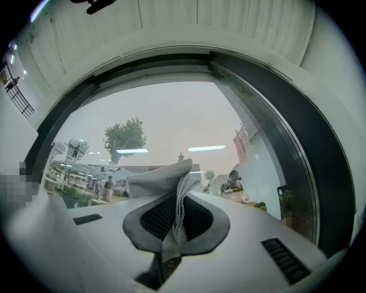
Can you measure the point at (x=154, y=185) to the cloth at pixel (x=162, y=186)?
Answer: 1 cm
What is the distance between the camera and the point at (x=170, y=182)?
Answer: 9 cm
Where along the depth axis is the cloth at pixel (x=162, y=186), counting from the camera?
Answer: 9 cm
